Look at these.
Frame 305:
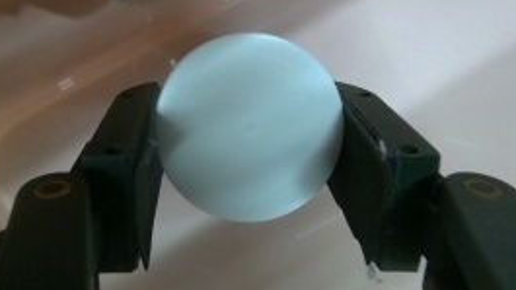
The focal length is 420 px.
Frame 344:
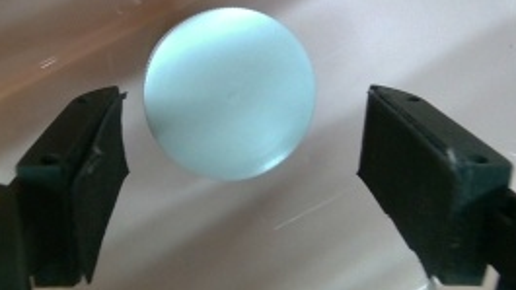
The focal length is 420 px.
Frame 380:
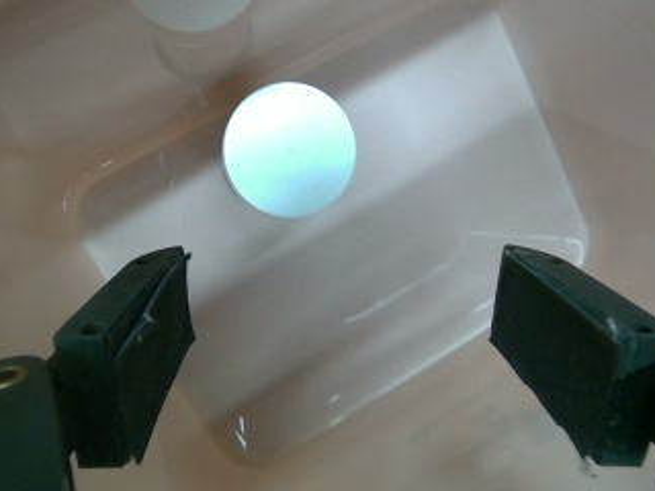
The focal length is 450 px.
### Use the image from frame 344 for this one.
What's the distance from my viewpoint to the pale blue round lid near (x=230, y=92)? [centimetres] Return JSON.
{"value_cm": 9.8}

